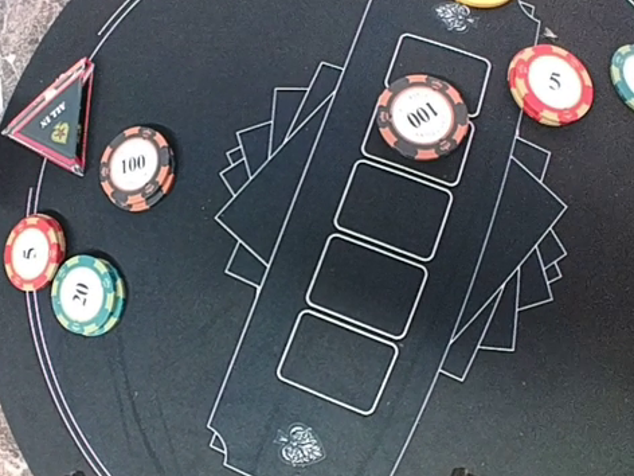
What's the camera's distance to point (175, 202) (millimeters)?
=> 213 millimeters
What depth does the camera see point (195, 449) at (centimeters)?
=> 19.5 centimeters
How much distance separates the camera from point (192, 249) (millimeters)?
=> 209 millimeters
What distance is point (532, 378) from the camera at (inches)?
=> 7.2 inches
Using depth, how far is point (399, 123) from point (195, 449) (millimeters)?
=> 176 millimeters
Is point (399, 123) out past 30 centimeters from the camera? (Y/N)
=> N
